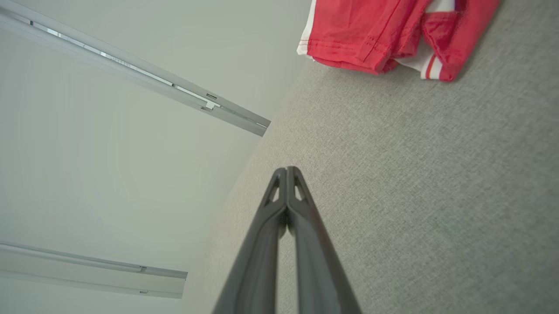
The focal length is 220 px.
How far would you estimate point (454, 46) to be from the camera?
5.57 inches

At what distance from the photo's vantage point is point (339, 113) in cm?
24.4

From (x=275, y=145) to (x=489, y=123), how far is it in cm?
27.9

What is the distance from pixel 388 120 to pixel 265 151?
0.25 meters

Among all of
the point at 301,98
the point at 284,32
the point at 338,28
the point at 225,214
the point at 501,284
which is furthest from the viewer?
the point at 284,32

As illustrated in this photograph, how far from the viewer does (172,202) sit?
0.94 meters

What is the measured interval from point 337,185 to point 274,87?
61.2 cm

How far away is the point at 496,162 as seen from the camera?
0.377 ft

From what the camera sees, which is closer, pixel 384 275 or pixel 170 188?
pixel 384 275

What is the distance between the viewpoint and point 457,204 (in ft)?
0.41

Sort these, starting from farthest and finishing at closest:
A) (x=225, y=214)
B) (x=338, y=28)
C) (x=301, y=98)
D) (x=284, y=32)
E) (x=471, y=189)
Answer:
(x=284, y=32) > (x=225, y=214) > (x=301, y=98) > (x=338, y=28) > (x=471, y=189)

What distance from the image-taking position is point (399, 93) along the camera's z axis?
18.3 centimetres

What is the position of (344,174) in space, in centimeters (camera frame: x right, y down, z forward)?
(6.1, 1.6, 20.6)

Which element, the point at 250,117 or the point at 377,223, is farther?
the point at 250,117

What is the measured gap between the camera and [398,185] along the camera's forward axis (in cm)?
15.9

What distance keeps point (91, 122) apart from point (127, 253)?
0.71 m

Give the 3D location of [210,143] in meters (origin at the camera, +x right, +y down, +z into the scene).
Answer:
(-0.263, -0.052, 0.822)

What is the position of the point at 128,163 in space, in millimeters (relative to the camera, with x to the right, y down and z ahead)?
(-567, 21, 800)

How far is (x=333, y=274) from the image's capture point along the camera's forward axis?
0.06m

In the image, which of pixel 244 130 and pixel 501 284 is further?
pixel 244 130

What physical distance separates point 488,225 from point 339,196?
0.11 metres

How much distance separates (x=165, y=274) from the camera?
1168 mm

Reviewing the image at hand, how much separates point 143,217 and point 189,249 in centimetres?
30.9
